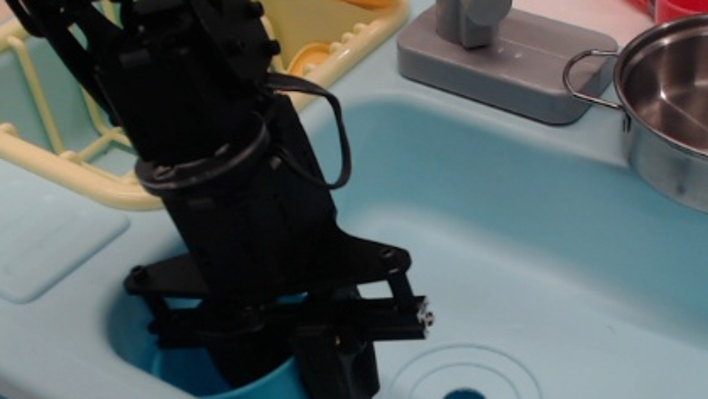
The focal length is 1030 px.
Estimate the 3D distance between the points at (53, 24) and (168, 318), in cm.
11.2
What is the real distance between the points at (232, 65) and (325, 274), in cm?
6.8
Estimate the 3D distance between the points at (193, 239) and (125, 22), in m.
0.06
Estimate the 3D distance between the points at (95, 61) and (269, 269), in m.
0.07
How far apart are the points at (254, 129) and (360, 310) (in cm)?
6.5
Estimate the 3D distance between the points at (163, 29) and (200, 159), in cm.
3.6
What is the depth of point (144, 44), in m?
0.27
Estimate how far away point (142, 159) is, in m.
0.29
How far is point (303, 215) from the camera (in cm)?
32.4
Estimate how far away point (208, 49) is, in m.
0.28
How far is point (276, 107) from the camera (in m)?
0.31
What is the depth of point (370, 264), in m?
0.31
